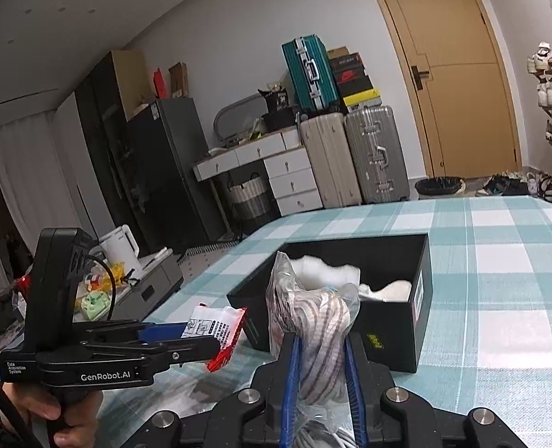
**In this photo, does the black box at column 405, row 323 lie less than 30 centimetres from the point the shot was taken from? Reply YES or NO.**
YES

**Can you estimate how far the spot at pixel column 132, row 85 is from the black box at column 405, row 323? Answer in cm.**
325

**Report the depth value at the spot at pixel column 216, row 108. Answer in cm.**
259

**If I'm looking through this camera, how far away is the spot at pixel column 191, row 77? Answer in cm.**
257

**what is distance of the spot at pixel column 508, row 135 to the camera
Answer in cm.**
176

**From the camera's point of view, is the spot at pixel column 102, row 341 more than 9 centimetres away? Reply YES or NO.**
YES

